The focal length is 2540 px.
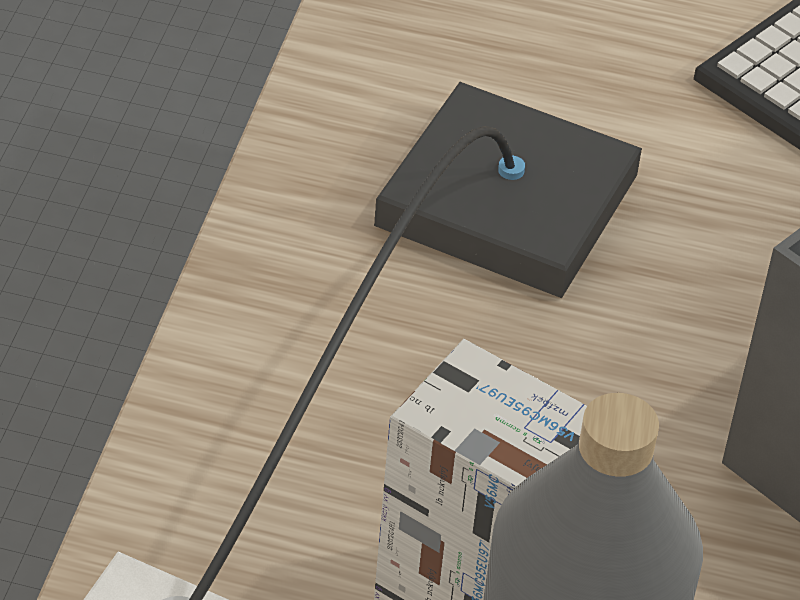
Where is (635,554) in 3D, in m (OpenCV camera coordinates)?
(0.094, 0.102, 1.018)

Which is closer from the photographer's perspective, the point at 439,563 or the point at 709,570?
the point at 439,563

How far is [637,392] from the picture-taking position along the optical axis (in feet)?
4.676

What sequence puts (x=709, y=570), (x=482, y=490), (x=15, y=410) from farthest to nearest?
(x=15, y=410), (x=709, y=570), (x=482, y=490)

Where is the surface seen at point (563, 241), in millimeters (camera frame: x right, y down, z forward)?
(94, -34, 1466)

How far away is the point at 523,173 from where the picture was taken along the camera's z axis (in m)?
1.500

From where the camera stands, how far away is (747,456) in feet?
4.506

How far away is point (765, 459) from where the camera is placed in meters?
1.363

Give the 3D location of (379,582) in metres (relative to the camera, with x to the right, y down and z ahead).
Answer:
(-0.010, 0.144, 1.291)

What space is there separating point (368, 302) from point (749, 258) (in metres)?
0.231

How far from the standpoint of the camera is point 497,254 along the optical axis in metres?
1.468

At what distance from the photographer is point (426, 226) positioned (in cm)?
148.0

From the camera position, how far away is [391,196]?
4.863ft

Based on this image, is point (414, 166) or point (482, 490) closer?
point (482, 490)

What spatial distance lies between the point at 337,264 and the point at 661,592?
0.492 metres

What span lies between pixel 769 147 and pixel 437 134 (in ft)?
0.695

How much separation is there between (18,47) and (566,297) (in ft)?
4.274

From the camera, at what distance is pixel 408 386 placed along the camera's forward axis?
1418 millimetres

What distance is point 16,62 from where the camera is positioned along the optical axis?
8.636 feet

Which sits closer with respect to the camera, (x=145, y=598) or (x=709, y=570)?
(x=145, y=598)

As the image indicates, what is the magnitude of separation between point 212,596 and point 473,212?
0.340 metres

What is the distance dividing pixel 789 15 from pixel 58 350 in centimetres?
95.7

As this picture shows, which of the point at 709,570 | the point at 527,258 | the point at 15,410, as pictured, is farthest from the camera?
the point at 15,410
